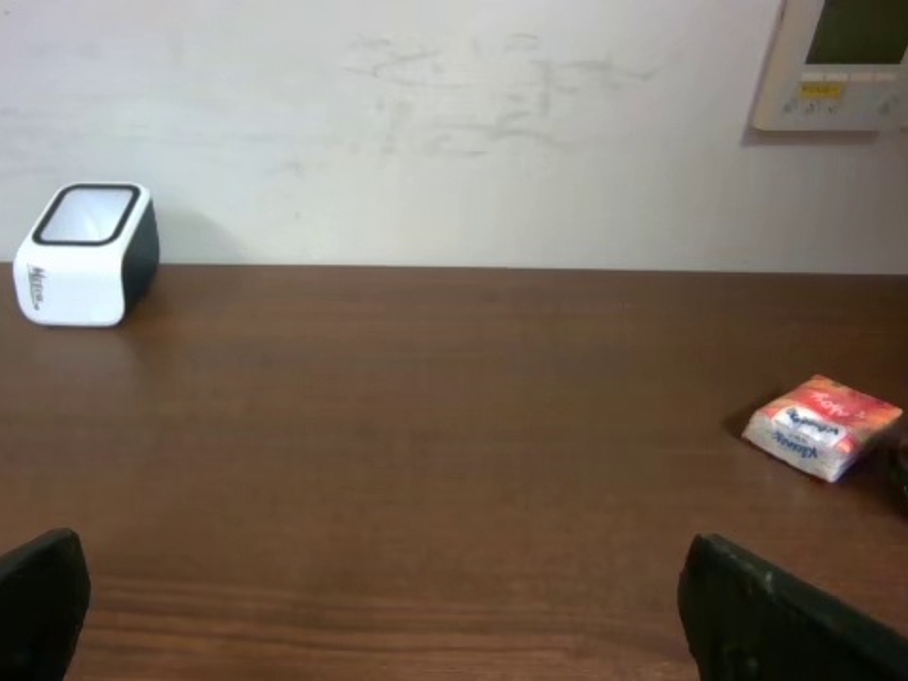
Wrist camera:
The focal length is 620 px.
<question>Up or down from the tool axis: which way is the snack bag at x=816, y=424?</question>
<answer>down</answer>
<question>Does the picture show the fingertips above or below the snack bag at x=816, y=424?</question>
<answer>below</answer>
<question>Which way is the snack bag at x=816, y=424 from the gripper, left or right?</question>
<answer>right</answer>
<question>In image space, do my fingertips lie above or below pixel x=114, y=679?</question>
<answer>above</answer>
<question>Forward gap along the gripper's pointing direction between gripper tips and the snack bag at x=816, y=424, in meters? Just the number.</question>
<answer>0.237</answer>
